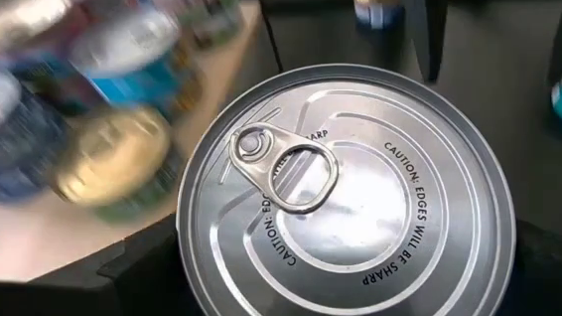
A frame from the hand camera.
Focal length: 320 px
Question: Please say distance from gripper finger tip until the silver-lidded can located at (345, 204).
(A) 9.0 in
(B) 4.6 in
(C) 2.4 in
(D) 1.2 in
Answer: D

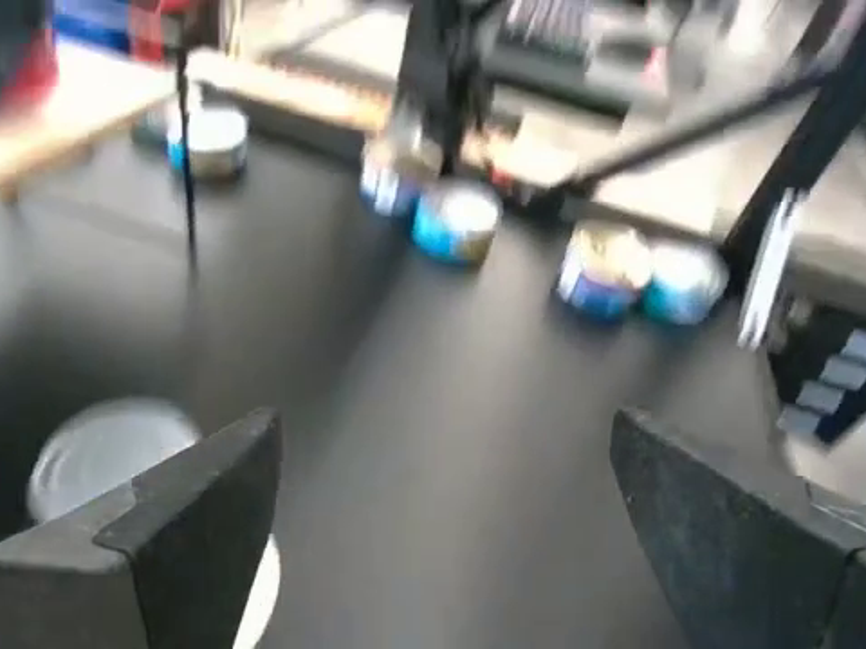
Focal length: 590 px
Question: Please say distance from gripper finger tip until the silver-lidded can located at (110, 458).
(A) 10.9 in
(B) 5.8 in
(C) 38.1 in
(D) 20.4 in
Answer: A

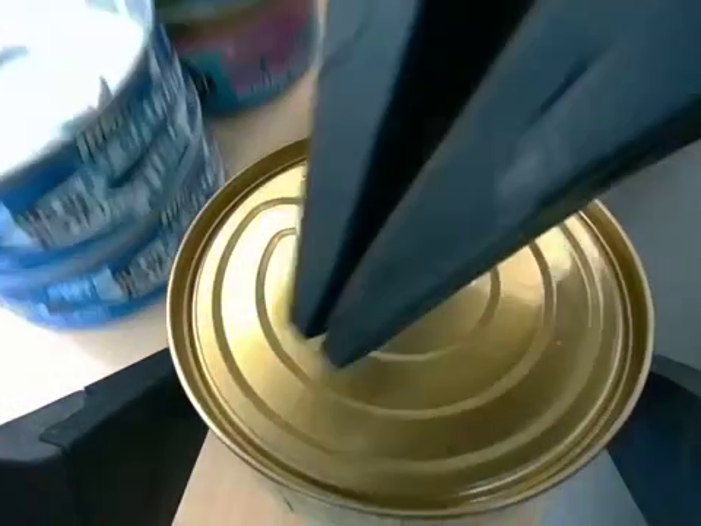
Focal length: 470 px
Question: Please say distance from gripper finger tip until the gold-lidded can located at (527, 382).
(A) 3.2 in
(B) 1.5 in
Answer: B

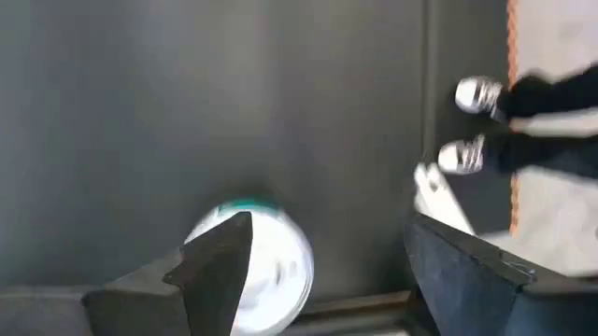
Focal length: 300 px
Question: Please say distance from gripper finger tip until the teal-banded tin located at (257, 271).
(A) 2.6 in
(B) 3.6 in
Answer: B

